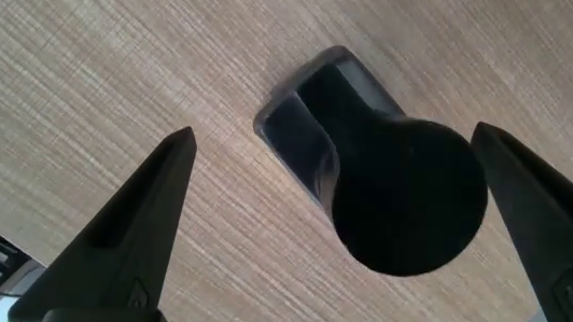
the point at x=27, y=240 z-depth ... 19.8 centimetres
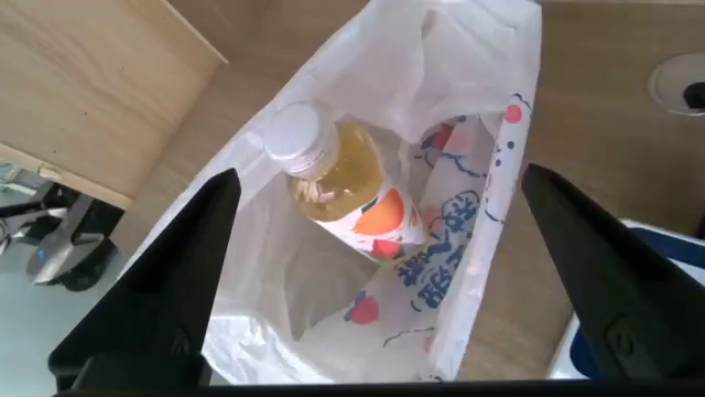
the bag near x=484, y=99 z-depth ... 29.1 centimetres
